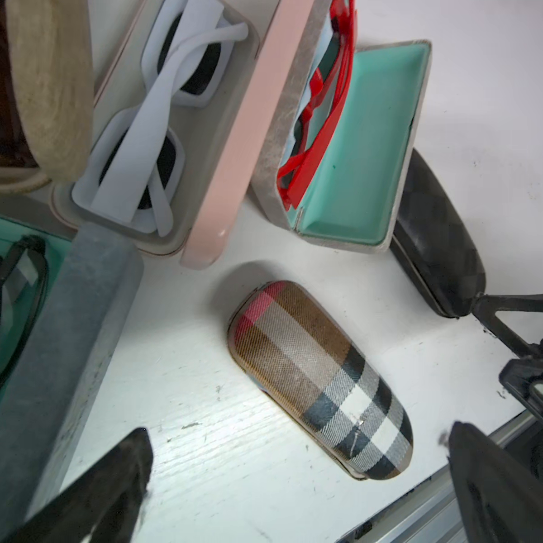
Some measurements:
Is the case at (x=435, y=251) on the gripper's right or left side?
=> right
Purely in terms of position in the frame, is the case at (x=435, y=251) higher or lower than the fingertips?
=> higher
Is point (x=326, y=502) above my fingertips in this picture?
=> no
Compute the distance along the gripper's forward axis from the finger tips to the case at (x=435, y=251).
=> 0.168 metres
